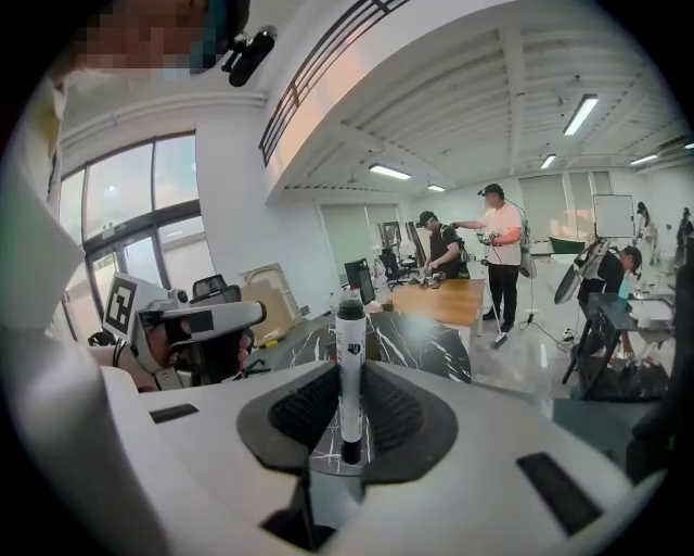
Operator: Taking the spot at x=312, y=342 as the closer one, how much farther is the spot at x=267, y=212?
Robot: Estimated 2.22 m.
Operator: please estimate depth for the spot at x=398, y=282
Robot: 4.79 m or so.
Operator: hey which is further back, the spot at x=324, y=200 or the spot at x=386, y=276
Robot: The more distant is the spot at x=386, y=276.
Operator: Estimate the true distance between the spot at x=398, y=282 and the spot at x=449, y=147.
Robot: Around 3.64 m, point to point.
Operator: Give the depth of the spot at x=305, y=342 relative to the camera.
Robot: 0.86 m from the camera.
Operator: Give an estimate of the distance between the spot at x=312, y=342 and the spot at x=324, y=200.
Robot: About 3.96 m.
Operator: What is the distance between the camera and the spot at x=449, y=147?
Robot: That's 2.44 m.
